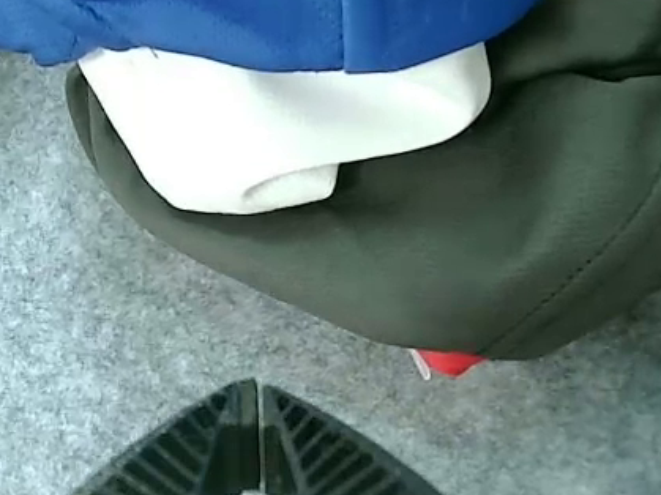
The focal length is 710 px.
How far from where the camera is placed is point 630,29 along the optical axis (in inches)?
6.52

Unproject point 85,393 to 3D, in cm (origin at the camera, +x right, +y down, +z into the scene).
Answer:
(-8.5, 5.1, 24.3)

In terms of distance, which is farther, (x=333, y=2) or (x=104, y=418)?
(x=104, y=418)

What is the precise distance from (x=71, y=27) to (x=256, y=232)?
2.43 inches

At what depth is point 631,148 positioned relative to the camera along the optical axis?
0.16 metres

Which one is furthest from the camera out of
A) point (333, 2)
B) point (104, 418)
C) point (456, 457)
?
point (104, 418)

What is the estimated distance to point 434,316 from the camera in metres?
0.17

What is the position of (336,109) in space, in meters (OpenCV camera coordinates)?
(0.001, -0.030, 0.159)

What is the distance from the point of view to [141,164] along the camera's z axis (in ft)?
0.58

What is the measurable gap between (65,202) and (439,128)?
145 millimetres

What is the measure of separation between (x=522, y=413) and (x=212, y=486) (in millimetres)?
116

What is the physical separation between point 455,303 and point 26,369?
0.543ft

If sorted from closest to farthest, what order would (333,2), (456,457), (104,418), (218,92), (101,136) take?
(333,2), (218,92), (101,136), (456,457), (104,418)

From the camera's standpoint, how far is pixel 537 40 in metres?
0.17

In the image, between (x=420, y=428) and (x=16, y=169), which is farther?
(x=16, y=169)

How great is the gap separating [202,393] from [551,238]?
12.3 centimetres

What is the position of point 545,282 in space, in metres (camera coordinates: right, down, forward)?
(0.048, 0.008, 0.163)

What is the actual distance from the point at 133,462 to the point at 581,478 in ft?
0.44

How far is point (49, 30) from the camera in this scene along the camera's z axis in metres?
0.16

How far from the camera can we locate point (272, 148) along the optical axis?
163 mm

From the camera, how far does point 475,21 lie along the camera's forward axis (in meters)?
0.14

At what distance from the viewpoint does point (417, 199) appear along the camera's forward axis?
0.17 metres
